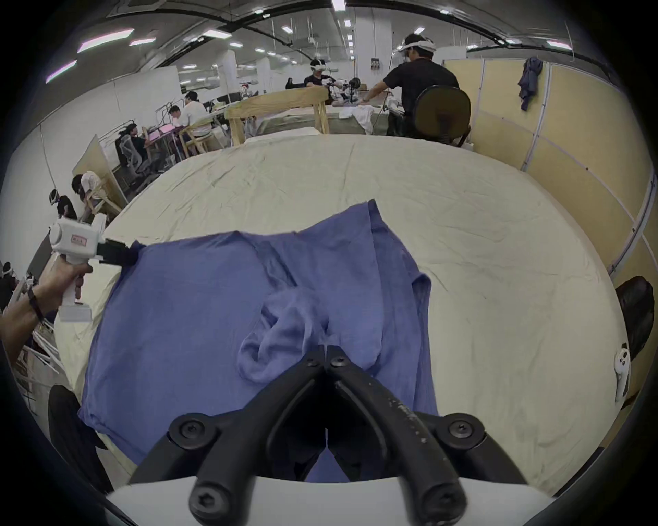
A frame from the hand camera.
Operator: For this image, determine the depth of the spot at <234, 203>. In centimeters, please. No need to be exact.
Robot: 39 cm or so.
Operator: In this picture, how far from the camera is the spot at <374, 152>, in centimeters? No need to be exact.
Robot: Somewhere near 55 cm.
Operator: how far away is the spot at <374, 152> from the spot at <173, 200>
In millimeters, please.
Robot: 657 mm
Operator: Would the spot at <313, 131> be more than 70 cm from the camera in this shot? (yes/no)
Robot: yes
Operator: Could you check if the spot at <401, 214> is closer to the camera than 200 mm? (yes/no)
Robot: no
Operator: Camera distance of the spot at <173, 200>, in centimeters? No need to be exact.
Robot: It's about 46 cm away.
